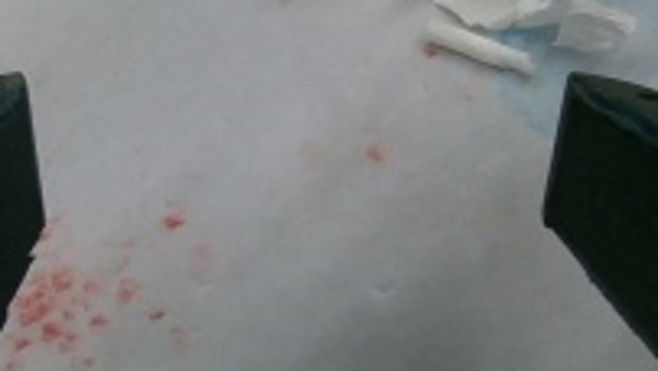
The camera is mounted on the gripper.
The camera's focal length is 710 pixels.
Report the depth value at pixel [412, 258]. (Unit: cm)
Measured from the camera, pixel [412, 258] is 13.8 cm away.
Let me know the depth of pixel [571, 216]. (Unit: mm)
The camera sees pixel [571, 216] at a depth of 101 mm.
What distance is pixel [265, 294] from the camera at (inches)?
The depth of pixel [265, 294] is 5.5 in.
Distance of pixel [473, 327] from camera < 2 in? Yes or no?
no
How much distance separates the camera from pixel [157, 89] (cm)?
In camera coordinates, pixel [157, 89] has a depth of 17.3 cm.
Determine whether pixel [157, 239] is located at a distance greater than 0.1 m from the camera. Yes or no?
yes
